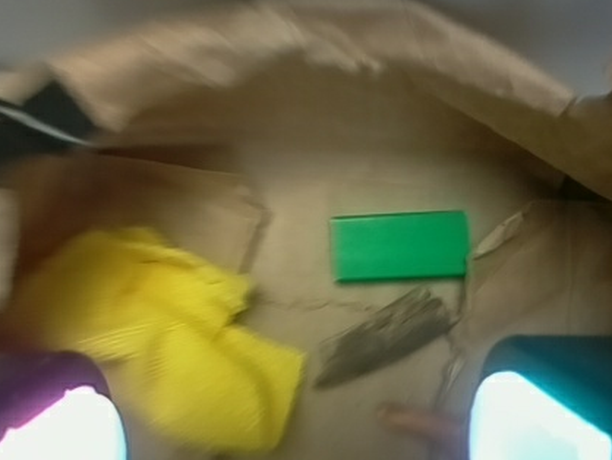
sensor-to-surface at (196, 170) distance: 22.1 cm.
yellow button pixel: Not in this picture.
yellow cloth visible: Yep.
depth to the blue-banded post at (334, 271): Not found.
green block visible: Yep.
